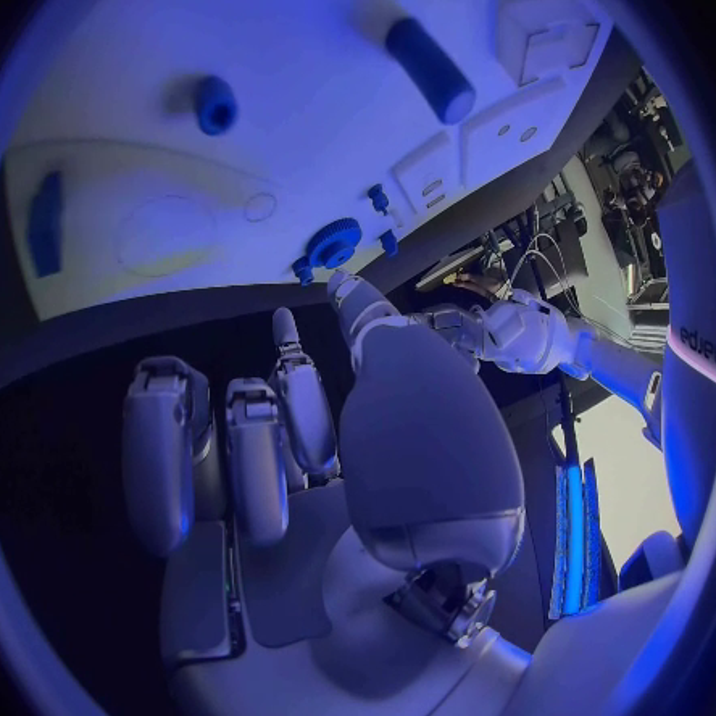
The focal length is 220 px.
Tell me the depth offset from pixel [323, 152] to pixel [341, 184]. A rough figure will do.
Pixel [341, 184] is more remote from the camera than pixel [323, 152] by 38 mm.
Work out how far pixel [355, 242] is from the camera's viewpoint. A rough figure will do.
Pixel [355, 242] appears at a camera distance of 220 mm.
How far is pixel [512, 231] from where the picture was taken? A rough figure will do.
Looking through the camera, pixel [512, 231] is about 662 mm away.
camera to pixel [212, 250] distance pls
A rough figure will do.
The range from the camera to pixel [212, 250] is 128 mm.
